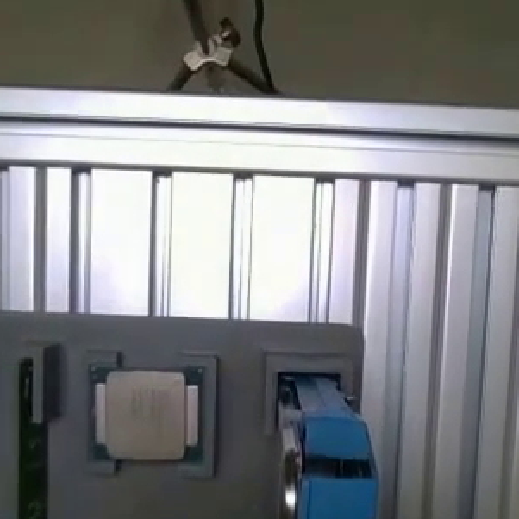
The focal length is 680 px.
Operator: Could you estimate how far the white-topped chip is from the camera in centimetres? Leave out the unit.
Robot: 31.9
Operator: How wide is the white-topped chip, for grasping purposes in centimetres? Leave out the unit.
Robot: 3.9
